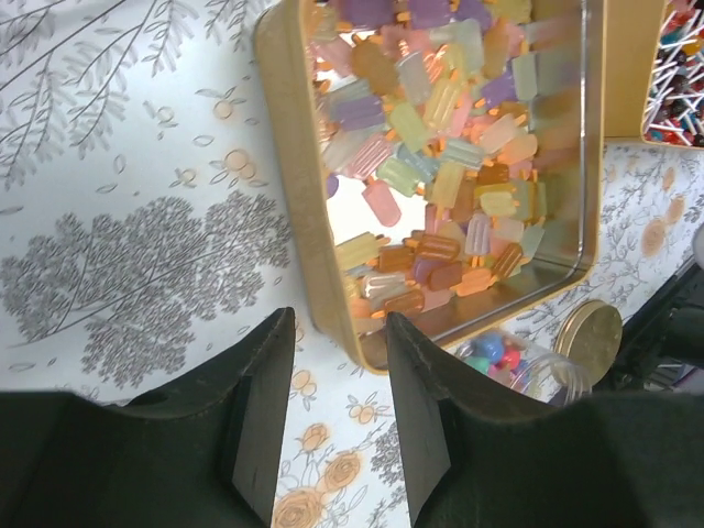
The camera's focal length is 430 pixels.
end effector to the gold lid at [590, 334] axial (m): 0.12
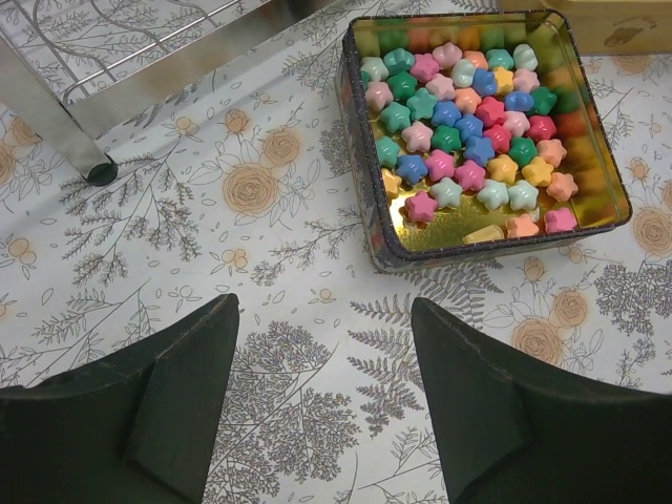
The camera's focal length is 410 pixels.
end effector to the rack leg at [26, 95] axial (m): 0.10
